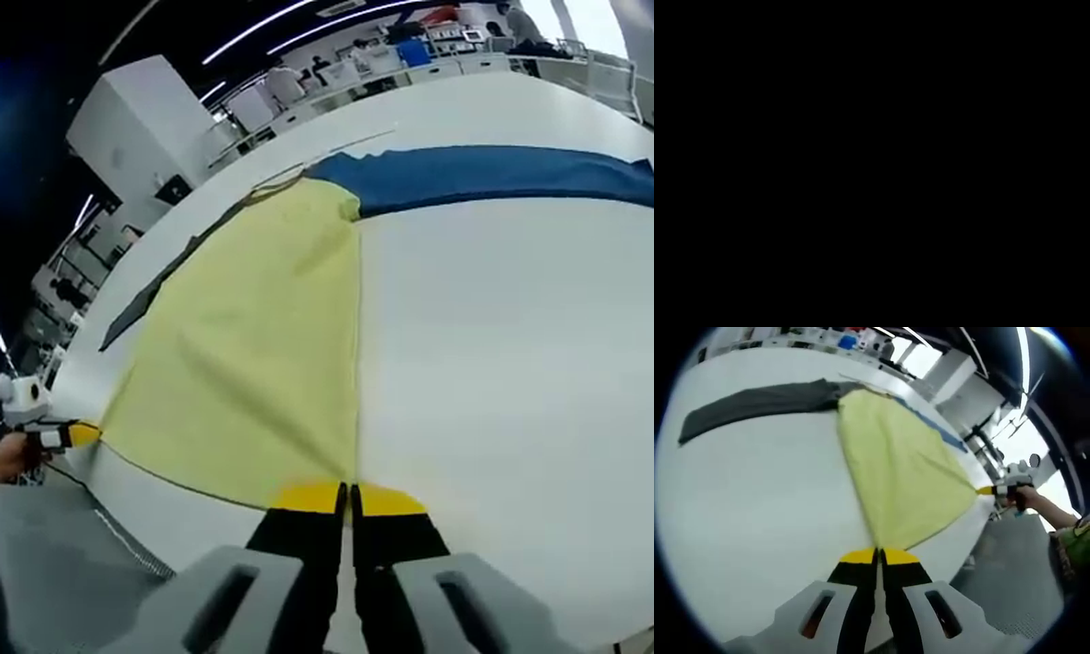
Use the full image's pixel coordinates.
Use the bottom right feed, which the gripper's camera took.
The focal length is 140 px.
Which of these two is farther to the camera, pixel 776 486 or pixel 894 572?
pixel 776 486

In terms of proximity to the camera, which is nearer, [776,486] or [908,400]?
[776,486]

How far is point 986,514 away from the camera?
0.329 m

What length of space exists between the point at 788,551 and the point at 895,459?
0.186 meters

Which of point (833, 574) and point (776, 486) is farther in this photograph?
point (776, 486)

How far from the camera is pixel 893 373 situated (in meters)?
2.132

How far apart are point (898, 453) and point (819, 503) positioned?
155mm

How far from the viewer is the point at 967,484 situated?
1.103 ft

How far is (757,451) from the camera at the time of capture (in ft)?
0.365

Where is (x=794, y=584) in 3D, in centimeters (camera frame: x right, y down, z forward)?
(-6.1, 7.1, 7.5)

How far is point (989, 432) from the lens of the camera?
10.618 ft

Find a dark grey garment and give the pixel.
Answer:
(756, 402)

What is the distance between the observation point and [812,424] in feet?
0.574

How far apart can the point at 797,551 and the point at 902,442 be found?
0.797 ft

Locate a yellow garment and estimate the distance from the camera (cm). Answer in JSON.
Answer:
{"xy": [902, 467], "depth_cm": 21.5}

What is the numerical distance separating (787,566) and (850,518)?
7.2 cm

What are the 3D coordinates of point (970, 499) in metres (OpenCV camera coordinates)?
(0.229, 0.030, 0.304)

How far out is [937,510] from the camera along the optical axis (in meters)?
0.207

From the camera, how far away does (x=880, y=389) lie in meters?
0.449
